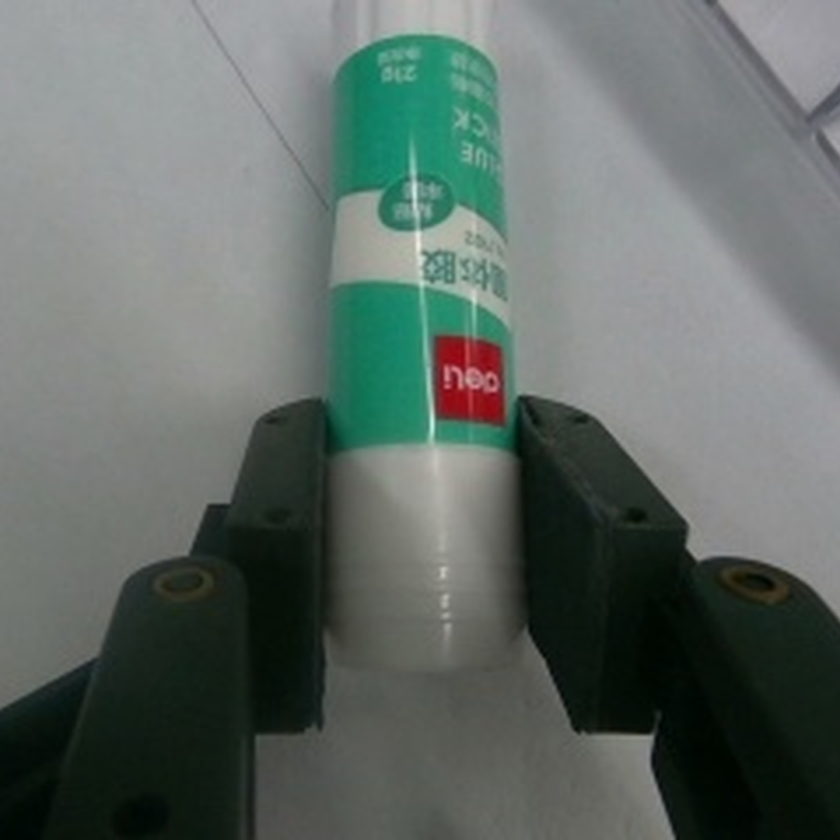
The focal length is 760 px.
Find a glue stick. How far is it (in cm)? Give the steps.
Pixel: (421, 463)
Edge pixels: (334, 336), (509, 336)
Apparent span = 509 − 334 = 175 px
Physical span ≈ 1.9 cm
Distance from the camera = focal length × physical span / apparent span = 760 × 1.9 / 175 = 8.3 cm
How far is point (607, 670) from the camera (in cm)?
6.9
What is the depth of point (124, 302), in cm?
12.1
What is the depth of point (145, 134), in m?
0.128
